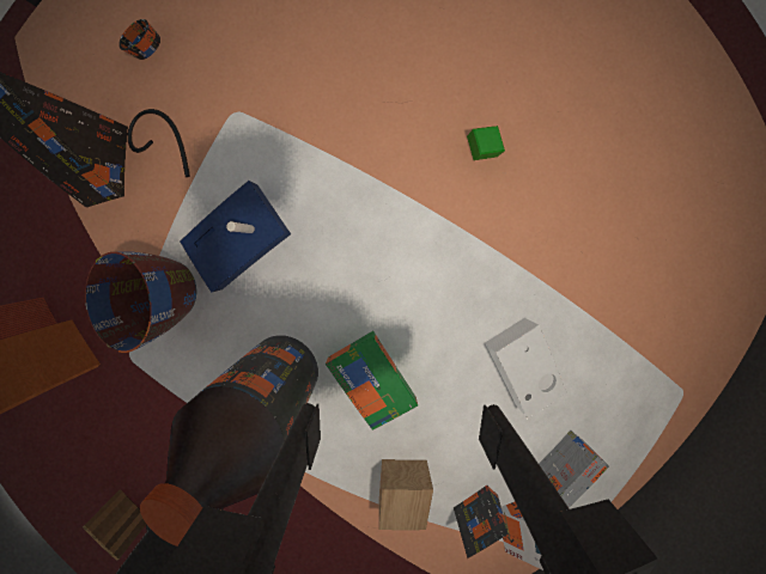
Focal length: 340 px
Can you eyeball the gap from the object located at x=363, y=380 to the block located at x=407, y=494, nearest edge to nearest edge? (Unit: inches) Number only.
2.0
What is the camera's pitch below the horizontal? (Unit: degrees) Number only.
84
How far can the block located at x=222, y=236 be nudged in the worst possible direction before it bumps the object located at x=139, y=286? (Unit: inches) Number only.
0.6
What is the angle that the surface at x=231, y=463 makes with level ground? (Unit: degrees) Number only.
63
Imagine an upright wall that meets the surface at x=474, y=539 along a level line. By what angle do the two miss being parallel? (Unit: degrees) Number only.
0
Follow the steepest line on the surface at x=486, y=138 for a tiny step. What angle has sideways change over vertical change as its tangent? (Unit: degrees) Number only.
90
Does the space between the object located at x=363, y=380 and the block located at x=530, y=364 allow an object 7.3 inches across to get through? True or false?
False
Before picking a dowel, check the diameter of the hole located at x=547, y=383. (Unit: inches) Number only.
0.8
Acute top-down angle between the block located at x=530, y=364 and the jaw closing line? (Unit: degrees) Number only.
59
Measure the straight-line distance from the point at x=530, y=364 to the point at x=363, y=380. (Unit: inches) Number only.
6.0
